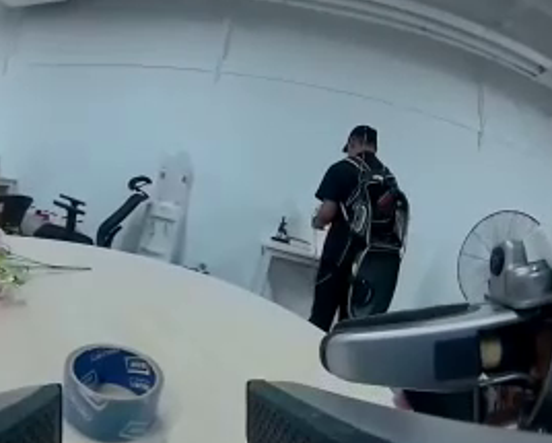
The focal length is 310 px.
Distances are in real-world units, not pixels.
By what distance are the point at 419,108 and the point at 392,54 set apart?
1.874 feet

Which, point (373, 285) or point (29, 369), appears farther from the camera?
point (373, 285)

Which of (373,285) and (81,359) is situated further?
(373,285)

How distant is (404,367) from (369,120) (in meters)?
3.146

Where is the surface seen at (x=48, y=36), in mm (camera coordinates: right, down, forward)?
(-2436, -2289, 2704)

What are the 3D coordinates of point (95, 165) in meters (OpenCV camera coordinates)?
(-1.766, -0.600, 2.769)

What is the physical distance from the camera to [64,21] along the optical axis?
2726mm

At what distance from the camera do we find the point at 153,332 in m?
0.421

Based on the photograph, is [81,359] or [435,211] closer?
[81,359]

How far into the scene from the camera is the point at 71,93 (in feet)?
8.987

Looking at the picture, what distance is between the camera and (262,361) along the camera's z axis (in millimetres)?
447

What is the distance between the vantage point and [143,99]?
2816 mm

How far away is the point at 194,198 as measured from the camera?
9.391ft

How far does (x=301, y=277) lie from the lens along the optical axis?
9.754 feet

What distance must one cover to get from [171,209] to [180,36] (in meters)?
1.816

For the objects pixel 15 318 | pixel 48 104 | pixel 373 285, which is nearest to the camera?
pixel 15 318

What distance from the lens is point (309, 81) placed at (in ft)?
9.751

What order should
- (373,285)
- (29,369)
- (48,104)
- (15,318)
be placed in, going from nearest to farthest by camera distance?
(29,369)
(15,318)
(373,285)
(48,104)

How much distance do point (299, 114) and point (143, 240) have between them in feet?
6.023

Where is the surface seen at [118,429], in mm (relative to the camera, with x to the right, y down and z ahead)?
(-114, 171, 199)

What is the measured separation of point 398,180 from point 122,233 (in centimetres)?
263.9

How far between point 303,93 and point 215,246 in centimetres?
164.9

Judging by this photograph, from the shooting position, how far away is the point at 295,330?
63.3 centimetres
